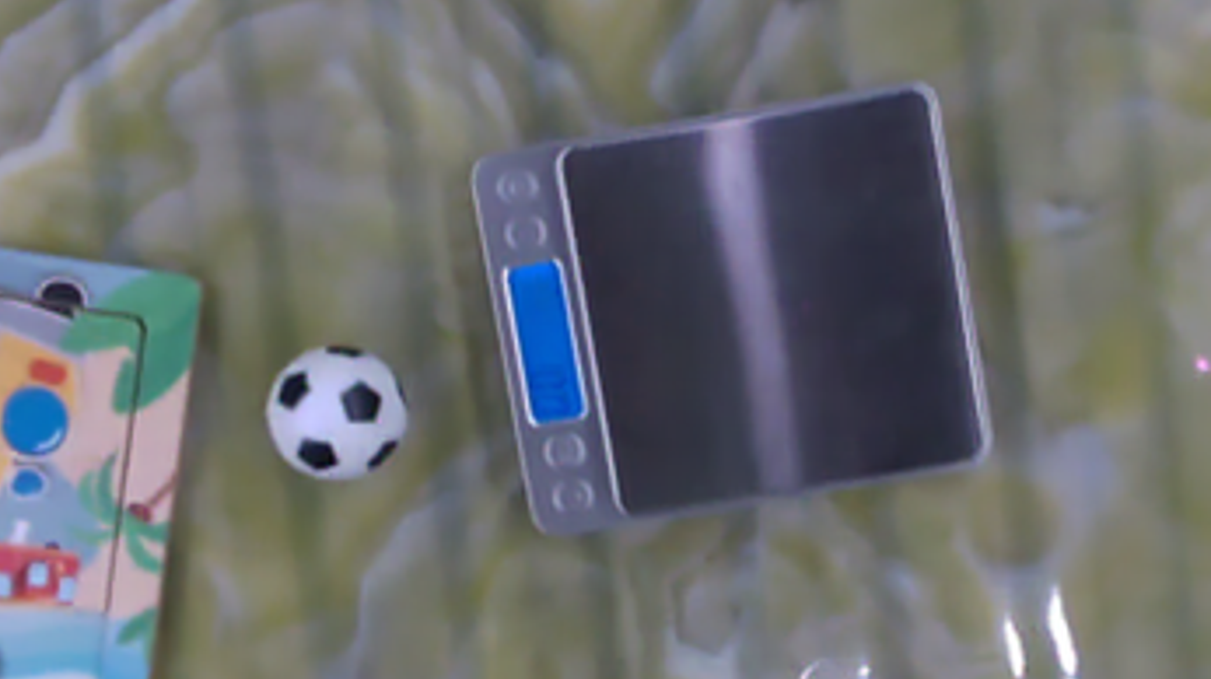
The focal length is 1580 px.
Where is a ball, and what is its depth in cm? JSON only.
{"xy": [334, 400], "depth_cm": 40.1}
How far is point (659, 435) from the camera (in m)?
0.421
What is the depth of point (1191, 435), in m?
0.435
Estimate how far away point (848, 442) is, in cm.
41.9
